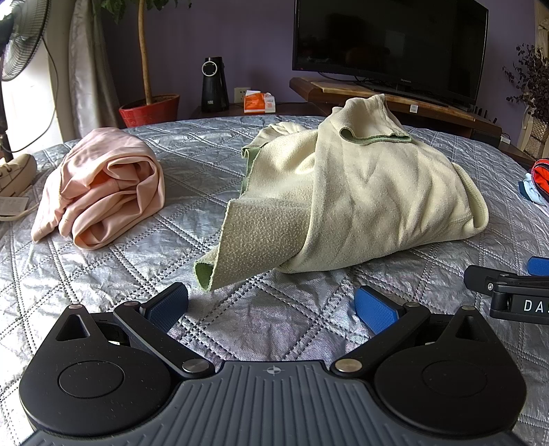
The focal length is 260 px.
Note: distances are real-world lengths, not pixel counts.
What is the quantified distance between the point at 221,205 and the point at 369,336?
15.0cm

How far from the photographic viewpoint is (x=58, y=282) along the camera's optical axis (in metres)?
0.13

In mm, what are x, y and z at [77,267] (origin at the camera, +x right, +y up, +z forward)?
(-143, -32, 145)

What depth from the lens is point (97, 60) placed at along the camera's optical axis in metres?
0.68

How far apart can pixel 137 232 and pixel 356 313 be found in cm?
16.4

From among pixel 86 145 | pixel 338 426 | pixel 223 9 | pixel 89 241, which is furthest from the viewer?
pixel 223 9

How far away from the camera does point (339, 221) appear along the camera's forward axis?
0.442ft

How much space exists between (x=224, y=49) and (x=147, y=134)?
890mm

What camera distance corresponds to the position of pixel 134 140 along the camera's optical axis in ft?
0.71

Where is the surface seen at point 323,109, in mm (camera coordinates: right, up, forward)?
(197, 461, 963)

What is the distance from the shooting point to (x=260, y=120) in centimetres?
40.3

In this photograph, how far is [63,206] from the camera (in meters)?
0.17

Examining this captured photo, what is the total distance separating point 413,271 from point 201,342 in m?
0.14

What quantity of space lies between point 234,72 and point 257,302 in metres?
1.19

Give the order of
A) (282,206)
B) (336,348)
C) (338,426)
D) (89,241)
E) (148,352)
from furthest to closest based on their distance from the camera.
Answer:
(89,241) > (282,206) > (336,348) > (148,352) > (338,426)

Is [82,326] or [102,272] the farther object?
[102,272]

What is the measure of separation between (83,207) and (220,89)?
0.91 meters

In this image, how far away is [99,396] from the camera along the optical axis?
0.04m

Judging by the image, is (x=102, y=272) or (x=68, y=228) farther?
(x=68, y=228)

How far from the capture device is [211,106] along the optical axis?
938 mm

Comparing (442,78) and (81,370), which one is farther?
(442,78)

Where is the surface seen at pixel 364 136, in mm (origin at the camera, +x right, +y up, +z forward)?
(73, 71, 193)

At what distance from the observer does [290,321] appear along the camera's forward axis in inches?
5.01
